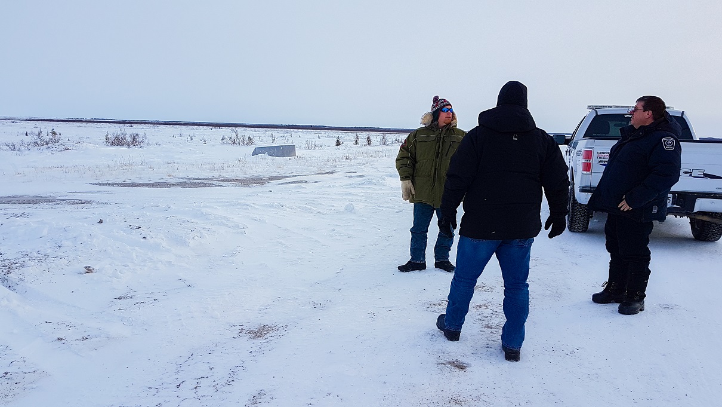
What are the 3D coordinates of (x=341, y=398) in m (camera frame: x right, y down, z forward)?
(-0.12, 1.20, 2.59)

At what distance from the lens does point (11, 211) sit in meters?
7.36

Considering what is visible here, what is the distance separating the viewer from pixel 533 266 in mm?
5281

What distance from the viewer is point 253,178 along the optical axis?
1365 centimetres

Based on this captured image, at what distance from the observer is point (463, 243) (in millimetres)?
3064

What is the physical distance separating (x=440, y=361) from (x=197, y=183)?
36.1ft

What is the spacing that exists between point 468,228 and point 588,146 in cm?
400

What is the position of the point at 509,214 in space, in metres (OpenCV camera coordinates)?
(1.02, 0.08, 2.88)

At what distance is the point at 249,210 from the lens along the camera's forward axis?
761 centimetres

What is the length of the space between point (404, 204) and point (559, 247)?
3.53 meters

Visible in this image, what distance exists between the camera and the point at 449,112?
4.59 metres

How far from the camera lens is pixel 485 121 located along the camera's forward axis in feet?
9.41

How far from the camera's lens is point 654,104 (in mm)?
3713

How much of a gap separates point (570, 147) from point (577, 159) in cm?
198

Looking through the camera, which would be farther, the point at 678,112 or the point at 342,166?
the point at 342,166

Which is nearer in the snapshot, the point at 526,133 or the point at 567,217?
the point at 526,133

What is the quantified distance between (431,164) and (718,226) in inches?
190

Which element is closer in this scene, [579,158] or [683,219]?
[579,158]

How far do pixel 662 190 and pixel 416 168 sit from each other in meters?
2.29

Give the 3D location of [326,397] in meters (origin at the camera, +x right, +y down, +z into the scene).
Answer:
(-0.21, 1.19, 2.60)

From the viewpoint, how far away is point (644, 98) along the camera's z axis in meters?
3.79

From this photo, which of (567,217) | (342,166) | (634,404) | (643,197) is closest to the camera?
(634,404)

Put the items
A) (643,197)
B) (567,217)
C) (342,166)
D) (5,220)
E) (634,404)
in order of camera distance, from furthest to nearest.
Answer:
(342,166), (567,217), (5,220), (643,197), (634,404)
